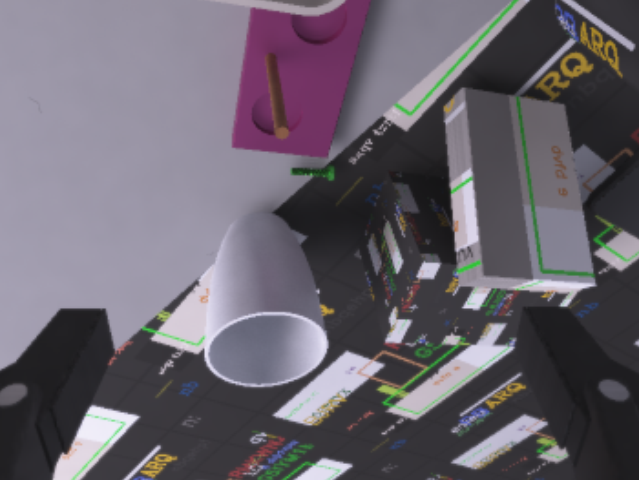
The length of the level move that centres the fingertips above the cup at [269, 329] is 11cm.
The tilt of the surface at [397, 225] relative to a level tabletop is 90°.
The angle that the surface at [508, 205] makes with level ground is 59°.
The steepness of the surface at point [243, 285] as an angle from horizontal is 88°.
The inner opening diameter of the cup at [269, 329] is 5cm.
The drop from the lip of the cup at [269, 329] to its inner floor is 7cm.
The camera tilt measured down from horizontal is 46°.
